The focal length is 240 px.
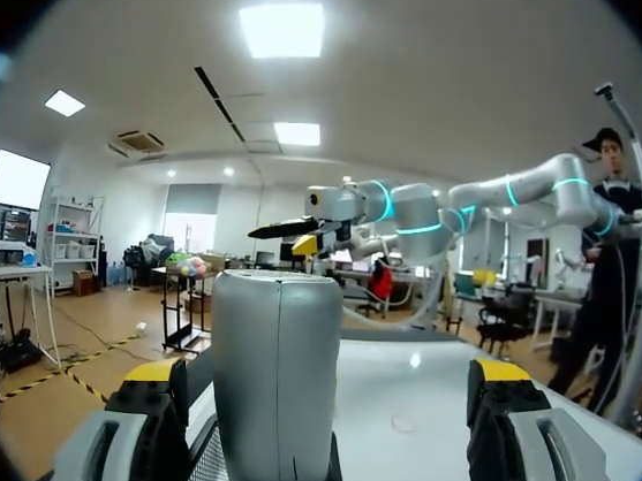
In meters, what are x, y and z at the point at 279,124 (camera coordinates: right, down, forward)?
(-0.536, -1.485, 2.847)

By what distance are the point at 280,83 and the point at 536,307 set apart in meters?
4.867

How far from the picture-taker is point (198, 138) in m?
3.205

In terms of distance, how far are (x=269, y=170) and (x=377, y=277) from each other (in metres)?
2.755

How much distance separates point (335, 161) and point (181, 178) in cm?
339.0

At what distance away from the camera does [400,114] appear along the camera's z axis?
7.857 ft

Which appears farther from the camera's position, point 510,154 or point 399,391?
point 510,154

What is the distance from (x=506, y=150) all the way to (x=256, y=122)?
3.368 meters

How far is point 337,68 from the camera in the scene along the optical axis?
1783mm

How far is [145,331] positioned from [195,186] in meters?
3.625

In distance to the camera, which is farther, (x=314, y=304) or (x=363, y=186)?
(x=363, y=186)

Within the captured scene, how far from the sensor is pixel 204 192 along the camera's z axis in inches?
187.92

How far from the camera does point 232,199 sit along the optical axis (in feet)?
15.689

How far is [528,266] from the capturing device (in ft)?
12.899

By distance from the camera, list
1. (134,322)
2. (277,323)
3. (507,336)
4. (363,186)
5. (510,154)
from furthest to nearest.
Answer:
1. (510,154)
2. (134,322)
3. (507,336)
4. (363,186)
5. (277,323)

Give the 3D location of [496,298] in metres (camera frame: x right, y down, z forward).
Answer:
(1.505, 0.476, 1.664)

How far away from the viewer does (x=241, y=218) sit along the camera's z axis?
4.728 meters

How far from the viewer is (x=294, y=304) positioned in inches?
2.62

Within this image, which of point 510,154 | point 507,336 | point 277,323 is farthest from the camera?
point 510,154

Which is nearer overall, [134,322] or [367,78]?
[367,78]

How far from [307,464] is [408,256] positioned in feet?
1.576

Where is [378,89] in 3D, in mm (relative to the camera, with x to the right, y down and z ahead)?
(542, -1499, 2017)

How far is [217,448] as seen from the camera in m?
0.095
